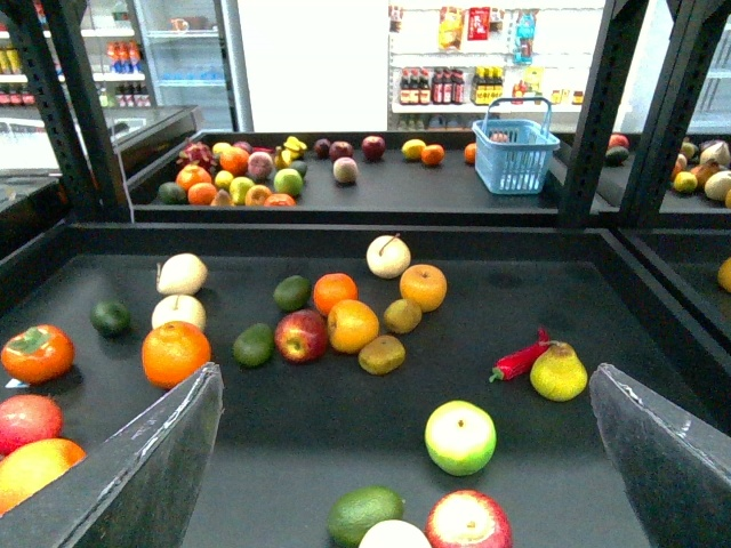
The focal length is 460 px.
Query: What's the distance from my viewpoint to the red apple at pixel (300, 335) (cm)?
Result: 68.1cm
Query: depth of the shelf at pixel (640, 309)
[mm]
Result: 798mm
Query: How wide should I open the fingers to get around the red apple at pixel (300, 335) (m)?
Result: 0.079m
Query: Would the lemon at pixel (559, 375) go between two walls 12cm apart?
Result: yes
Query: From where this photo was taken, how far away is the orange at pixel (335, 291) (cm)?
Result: 78.1cm
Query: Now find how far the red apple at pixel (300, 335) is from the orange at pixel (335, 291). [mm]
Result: 126mm
